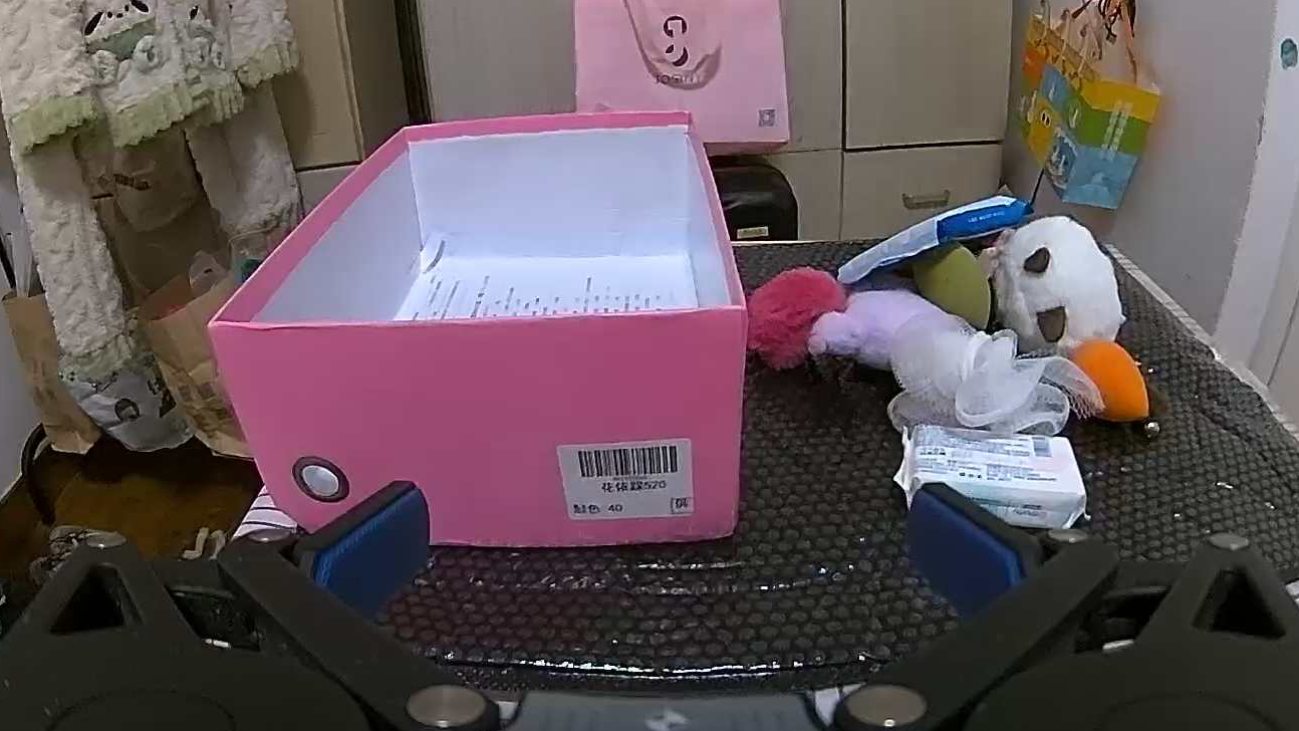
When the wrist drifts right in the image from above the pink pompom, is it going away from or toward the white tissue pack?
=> toward
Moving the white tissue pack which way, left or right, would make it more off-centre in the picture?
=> right
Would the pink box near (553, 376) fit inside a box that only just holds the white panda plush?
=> no
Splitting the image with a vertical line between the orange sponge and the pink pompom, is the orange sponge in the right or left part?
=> right
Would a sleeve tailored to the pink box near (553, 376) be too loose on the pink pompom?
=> yes
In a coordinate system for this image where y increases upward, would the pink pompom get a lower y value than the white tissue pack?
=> no
